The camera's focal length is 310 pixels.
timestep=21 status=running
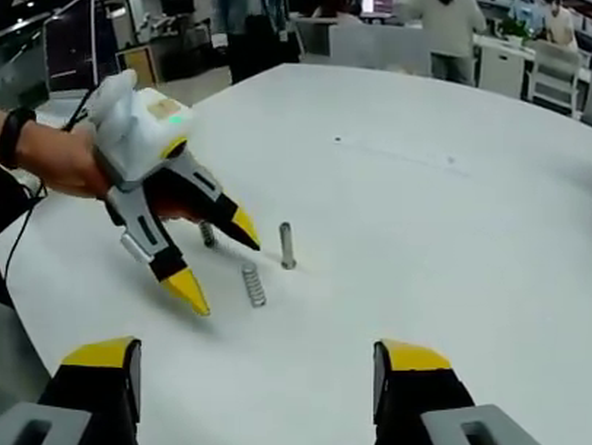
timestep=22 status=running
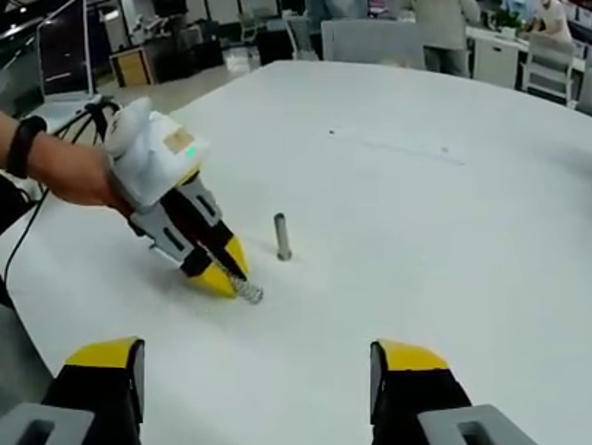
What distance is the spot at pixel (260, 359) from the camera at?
Along the camera's viewing axis, the spot at pixel (260, 359) is 0.25 m out.

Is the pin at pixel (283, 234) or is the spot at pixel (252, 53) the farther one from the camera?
Between the pin at pixel (283, 234) and the spot at pixel (252, 53), the greater distance from the camera belongs to the spot at pixel (252, 53).

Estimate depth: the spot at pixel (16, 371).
The distance between the camera and the spot at pixel (16, 371) comes out to 0.21 m.

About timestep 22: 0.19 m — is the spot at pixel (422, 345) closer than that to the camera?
No.

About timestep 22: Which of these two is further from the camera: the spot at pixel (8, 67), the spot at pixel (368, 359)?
Depth comparison of the spot at pixel (8, 67) and the spot at pixel (368, 359): the farther is the spot at pixel (8, 67).

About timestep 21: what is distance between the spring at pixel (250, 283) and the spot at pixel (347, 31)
From the spring at pixel (250, 283) to the spot at pixel (347, 31) it is 1.23 m.

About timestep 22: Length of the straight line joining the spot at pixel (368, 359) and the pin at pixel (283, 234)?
In the real scene, the spot at pixel (368, 359) and the pin at pixel (283, 234) are separated by 0.15 m, point to point.

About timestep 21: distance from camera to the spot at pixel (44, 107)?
Looking through the camera, the spot at pixel (44, 107) is about 0.58 m away.

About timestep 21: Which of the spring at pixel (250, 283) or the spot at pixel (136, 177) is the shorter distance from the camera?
Comparing the spring at pixel (250, 283) with the spot at pixel (136, 177), the nearer to the camera is the spot at pixel (136, 177).

